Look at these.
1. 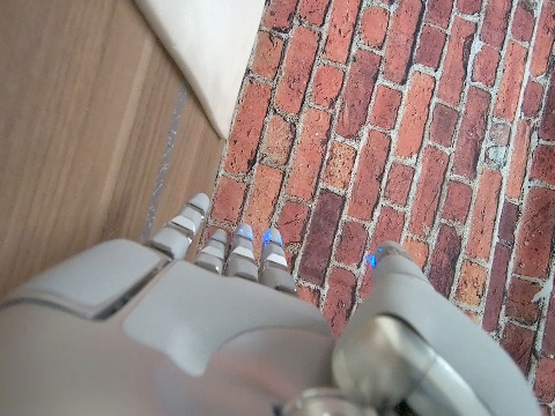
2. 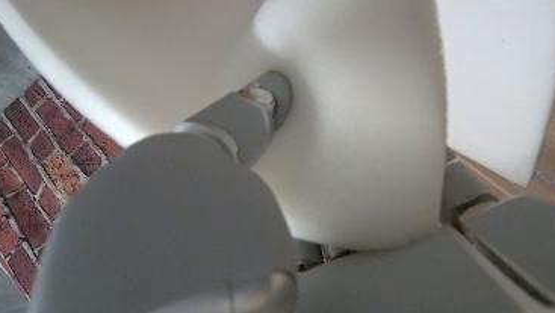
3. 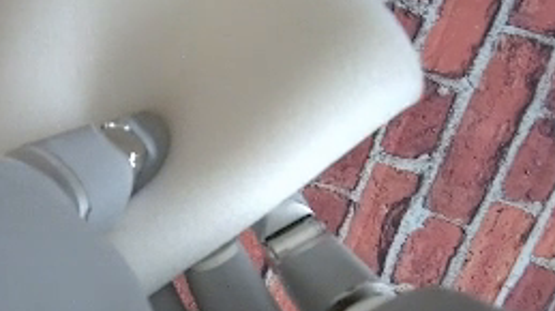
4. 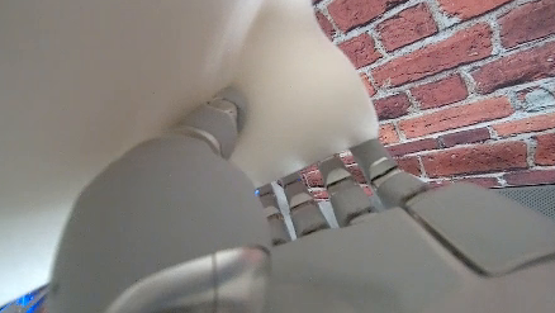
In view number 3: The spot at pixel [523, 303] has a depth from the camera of 70.2 cm.
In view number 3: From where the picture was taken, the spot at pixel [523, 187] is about 67.8 cm away.
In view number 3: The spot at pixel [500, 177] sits 67.1 cm from the camera.
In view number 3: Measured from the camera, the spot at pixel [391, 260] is 65.9 cm away.
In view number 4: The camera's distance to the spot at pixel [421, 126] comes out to 59.3 cm.
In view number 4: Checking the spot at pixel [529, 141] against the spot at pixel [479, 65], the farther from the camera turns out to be the spot at pixel [529, 141].
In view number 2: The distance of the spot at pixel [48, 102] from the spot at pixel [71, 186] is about 26.8 cm.
